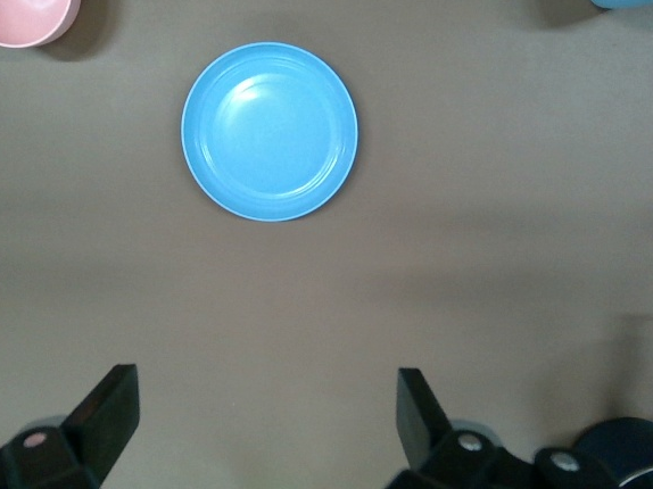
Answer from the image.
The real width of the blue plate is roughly 199 millimeters.
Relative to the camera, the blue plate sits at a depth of 513 millimeters.
